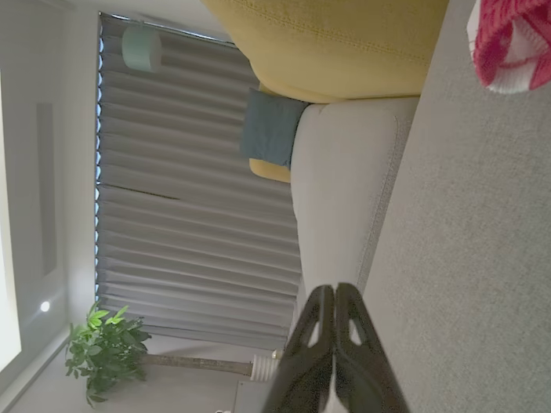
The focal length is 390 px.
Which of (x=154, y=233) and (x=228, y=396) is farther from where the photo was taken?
(x=154, y=233)

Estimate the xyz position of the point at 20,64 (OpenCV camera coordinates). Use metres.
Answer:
(-1.768, -0.977, 3.093)

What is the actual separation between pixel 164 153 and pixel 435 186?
3752mm

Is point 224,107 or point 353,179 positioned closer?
point 353,179

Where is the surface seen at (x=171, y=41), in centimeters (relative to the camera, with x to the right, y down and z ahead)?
(-85.6, -136.8, 363.0)

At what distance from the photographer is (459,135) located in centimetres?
25.5

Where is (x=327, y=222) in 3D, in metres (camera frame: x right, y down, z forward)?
(0.108, 0.034, 0.802)

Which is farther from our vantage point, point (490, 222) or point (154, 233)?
point (154, 233)

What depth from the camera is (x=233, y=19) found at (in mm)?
543

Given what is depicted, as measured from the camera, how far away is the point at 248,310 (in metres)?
4.163

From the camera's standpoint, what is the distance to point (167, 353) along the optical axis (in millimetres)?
3772

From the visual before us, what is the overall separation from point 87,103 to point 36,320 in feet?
6.515

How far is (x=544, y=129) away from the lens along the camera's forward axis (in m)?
0.172

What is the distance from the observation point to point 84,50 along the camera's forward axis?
3.584 metres

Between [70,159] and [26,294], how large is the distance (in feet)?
4.043

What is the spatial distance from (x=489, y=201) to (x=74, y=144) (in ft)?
13.263

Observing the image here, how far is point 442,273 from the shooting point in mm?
233

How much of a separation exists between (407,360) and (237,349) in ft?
13.525

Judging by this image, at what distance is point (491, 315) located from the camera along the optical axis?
6.94 inches

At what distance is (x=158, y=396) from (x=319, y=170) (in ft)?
9.832

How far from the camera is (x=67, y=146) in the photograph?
3.754 meters

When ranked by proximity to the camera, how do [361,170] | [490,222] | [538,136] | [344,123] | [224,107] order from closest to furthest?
1. [538,136]
2. [490,222]
3. [361,170]
4. [344,123]
5. [224,107]

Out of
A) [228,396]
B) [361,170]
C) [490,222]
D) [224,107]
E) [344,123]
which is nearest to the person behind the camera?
[490,222]
